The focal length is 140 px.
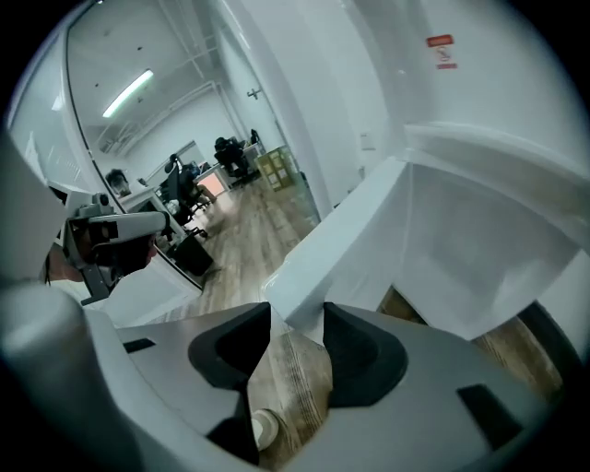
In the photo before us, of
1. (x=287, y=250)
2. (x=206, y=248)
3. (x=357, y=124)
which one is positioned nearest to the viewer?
(x=357, y=124)

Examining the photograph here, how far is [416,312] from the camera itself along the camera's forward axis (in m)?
0.301

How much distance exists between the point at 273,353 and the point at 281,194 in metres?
1.434

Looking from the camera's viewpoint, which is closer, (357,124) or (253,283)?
(357,124)

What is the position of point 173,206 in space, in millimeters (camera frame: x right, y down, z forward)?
(-1428, -348, 1297)

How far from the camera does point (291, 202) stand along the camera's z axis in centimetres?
123.3

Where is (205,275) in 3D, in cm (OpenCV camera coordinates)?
(-68.6, 29.6, 91.9)

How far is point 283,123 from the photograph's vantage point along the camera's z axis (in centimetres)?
48.2

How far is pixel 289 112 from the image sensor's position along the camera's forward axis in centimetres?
44.8

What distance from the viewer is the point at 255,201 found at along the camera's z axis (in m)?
1.723

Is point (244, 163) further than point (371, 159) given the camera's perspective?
Yes

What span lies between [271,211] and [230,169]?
91.83 inches

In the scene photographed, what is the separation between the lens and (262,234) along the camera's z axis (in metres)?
1.014

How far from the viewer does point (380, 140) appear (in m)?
0.438

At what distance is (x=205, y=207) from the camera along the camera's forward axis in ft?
10.279

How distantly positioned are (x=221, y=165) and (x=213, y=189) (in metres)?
0.846

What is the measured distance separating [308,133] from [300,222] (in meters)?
0.542
